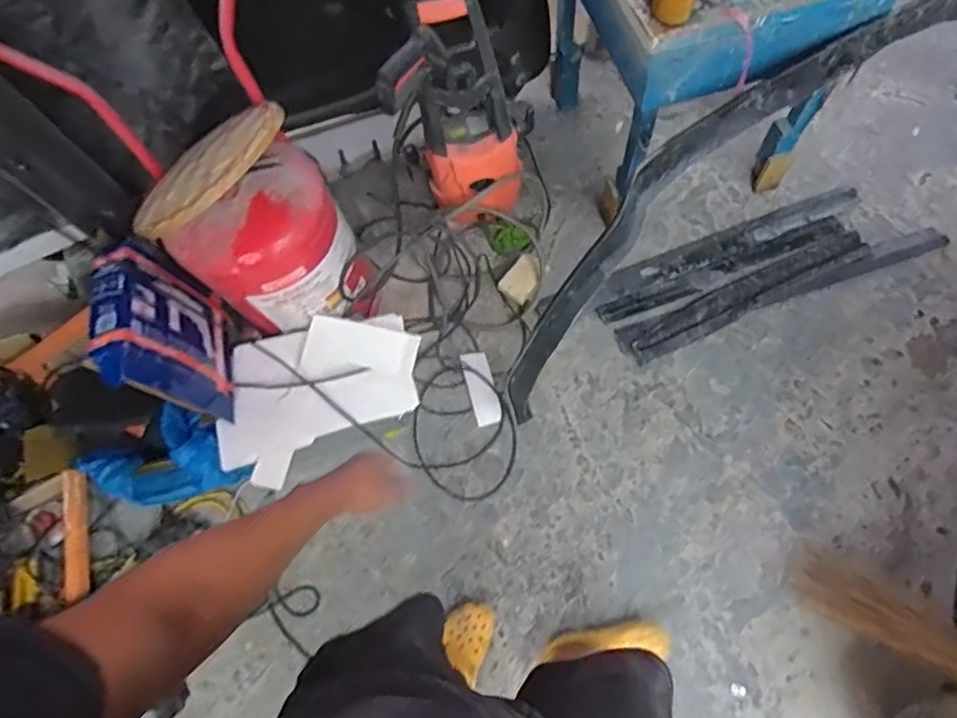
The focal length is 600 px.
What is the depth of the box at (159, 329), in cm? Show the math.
Edges: (97, 257), (231, 419)
Real size ~ 41.7 cm
Size in the image = sqrt((231 - 97)**2 + (419 - 257)**2) = 210 px
Distance = focal length * real size / size in the image = 600 * 41.7 / 210 = 119.1 cm
